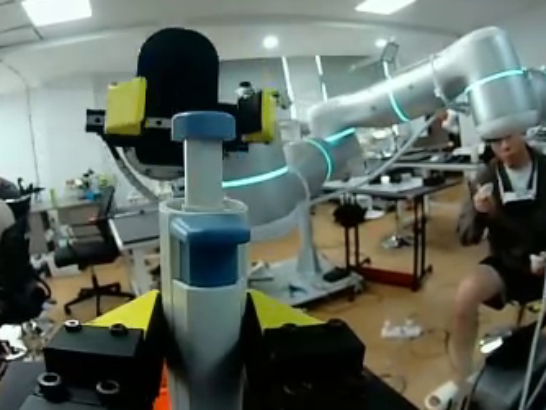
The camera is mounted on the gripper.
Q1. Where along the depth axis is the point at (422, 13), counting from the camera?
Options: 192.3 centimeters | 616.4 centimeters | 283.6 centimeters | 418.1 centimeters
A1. 418.1 centimeters

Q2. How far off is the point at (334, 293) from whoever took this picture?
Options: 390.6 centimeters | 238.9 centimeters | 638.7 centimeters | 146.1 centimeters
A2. 238.9 centimeters

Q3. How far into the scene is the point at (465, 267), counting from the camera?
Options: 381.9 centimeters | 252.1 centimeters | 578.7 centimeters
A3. 252.1 centimeters

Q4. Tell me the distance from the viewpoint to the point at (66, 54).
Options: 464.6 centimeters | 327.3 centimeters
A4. 327.3 centimeters

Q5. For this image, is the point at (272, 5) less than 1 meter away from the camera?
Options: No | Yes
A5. No

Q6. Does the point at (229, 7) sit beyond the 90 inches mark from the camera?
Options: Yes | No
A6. Yes

